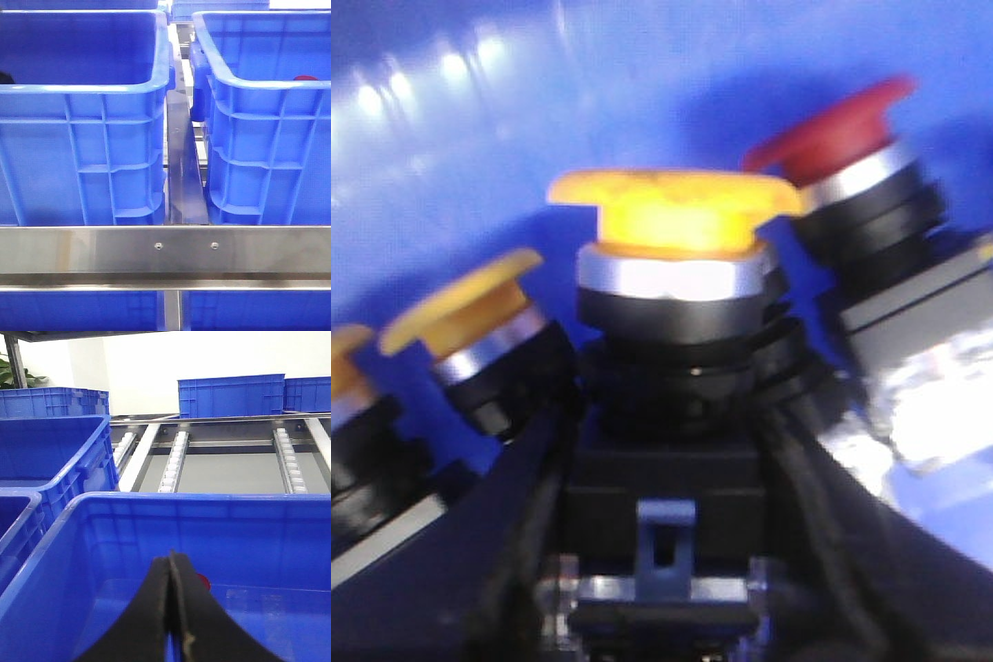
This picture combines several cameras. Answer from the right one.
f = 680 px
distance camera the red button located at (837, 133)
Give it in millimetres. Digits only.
123
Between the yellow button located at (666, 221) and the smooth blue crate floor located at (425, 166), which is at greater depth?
smooth blue crate floor
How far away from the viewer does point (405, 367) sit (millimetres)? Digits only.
155
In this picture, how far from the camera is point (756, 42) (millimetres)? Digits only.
146
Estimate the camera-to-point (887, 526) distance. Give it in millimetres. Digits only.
77
